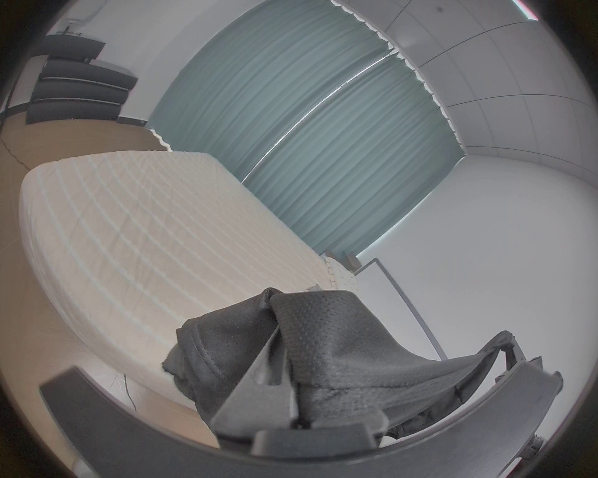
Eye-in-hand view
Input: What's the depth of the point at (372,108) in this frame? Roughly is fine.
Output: 1.4 metres
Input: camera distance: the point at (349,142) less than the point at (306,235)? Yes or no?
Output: yes
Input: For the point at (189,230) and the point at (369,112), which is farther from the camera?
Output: the point at (369,112)
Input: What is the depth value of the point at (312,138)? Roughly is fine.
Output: 1.6 metres
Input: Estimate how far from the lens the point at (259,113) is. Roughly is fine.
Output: 1.4 metres
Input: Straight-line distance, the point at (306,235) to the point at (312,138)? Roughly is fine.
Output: 1.1 metres
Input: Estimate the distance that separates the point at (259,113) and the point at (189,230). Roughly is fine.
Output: 1.6 metres
